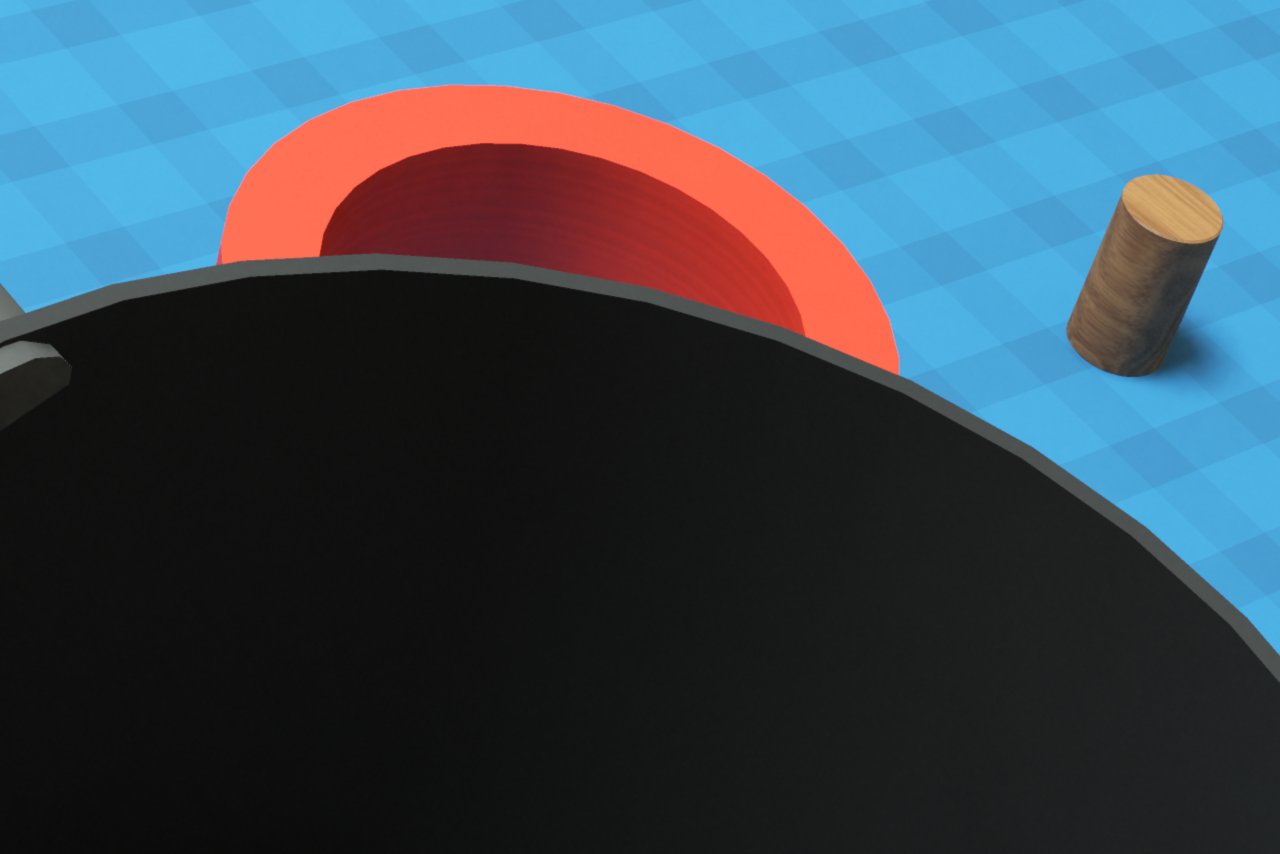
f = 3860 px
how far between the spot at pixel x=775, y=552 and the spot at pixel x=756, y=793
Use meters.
0.041 metres
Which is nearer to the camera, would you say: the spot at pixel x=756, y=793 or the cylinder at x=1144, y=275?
The spot at pixel x=756, y=793
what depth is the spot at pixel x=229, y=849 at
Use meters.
0.536 metres
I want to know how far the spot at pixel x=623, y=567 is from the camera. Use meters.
0.506 metres
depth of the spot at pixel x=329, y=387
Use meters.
0.482 metres
